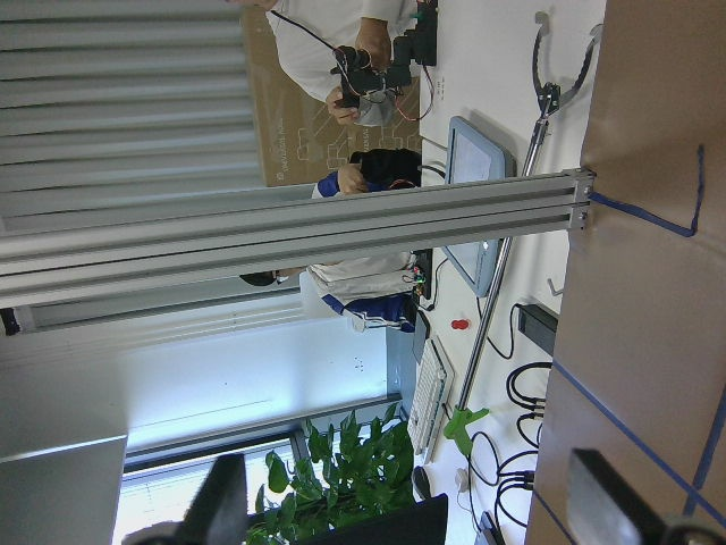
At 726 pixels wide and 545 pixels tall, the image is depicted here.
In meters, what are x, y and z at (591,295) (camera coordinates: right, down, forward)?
(0.268, 0.027, 0.624)

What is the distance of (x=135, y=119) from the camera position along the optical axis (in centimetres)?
304.1

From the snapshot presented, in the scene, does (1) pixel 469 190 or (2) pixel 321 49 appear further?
(2) pixel 321 49

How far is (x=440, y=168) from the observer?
1165 millimetres

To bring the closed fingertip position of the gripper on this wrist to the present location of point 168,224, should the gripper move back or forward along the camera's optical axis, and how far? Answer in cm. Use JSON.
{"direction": "forward", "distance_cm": 31.7}

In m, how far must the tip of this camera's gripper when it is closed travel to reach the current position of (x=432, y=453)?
1.410

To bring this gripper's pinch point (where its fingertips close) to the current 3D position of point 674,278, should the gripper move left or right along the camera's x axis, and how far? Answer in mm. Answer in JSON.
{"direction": "right", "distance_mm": 284}

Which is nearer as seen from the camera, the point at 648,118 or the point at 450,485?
the point at 648,118

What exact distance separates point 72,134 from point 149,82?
529 mm

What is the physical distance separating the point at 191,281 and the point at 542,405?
0.601 m

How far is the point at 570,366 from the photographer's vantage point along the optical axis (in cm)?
68.5

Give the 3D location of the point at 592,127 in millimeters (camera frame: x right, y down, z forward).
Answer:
(249, -158, 577)

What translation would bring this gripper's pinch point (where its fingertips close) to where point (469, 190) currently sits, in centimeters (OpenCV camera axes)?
(9.6, -14.3, 38.7)

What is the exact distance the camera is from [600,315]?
0.614 meters

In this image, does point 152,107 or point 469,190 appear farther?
point 152,107

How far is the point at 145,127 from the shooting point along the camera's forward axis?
306.8 cm

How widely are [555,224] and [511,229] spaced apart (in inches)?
2.21

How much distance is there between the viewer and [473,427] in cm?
118.3

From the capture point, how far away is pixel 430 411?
1.366m

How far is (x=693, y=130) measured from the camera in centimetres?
46.0

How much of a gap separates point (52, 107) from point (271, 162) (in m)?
1.264

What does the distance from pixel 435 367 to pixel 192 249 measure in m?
0.888

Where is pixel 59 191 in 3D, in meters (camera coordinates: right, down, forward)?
(-1.783, -0.474, 3.069)

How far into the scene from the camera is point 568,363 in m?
0.687

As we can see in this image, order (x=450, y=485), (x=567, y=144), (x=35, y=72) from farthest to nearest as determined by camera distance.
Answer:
(x=35, y=72), (x=450, y=485), (x=567, y=144)

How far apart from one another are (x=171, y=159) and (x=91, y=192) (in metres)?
0.505

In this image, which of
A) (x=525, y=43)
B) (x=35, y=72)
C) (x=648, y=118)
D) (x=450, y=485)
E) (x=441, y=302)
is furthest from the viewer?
(x=35, y=72)
